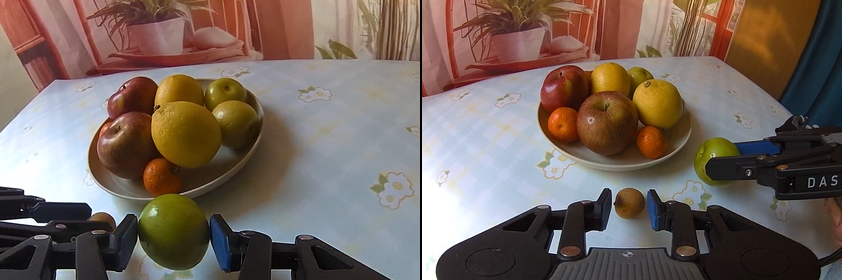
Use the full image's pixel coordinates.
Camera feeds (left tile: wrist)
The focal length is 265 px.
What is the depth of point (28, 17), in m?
0.584
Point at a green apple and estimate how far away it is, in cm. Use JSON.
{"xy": [172, 232], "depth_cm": 12.8}
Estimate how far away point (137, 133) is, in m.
0.235
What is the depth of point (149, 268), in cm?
20.1
